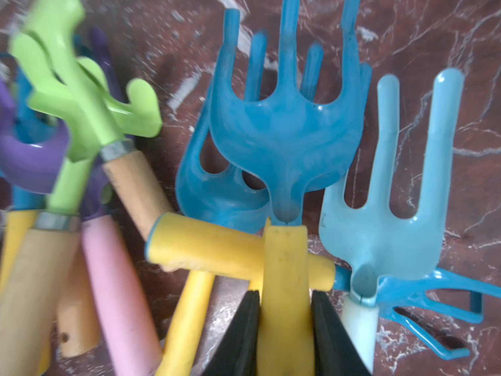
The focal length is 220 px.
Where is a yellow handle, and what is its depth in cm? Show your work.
Pixel: (190, 313)
Edge pixels: (171, 321), (202, 330)
Apparent size = √((202 - 171)² + (330 - 321)²) = 32 px
True size ≈ 2.2 cm
Distance = focal length × true size / apparent size = 220 × 2.2 / 32 = 15.1 cm
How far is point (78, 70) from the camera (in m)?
0.130
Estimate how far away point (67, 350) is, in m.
0.154
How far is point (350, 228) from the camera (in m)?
0.129
